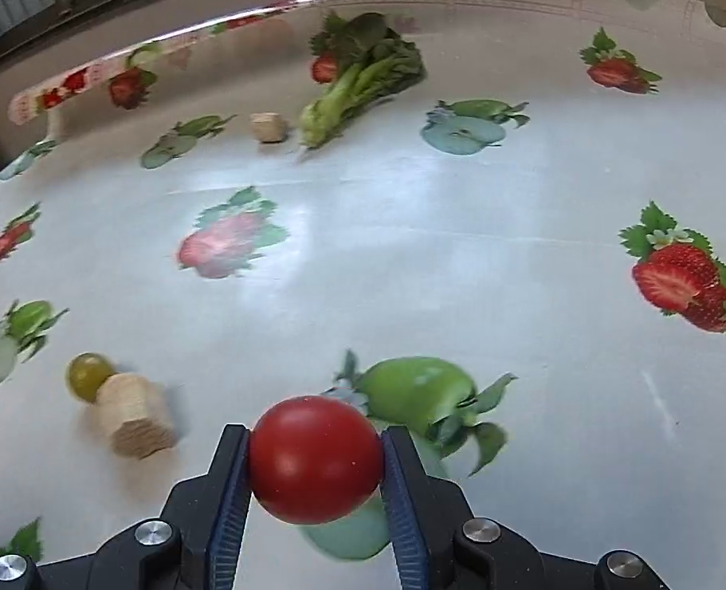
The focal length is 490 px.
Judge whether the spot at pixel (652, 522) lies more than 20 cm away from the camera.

nope

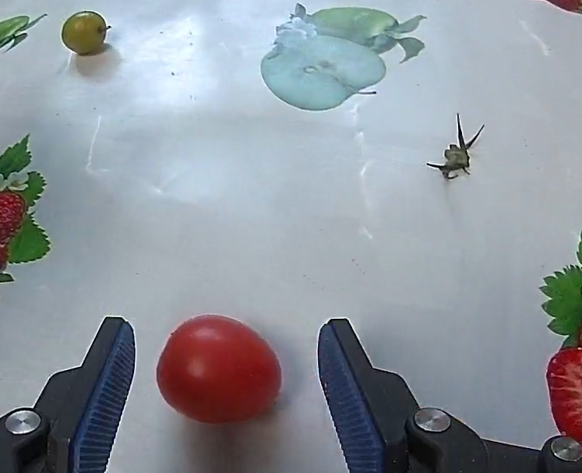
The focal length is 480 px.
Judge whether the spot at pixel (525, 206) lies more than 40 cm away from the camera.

nope

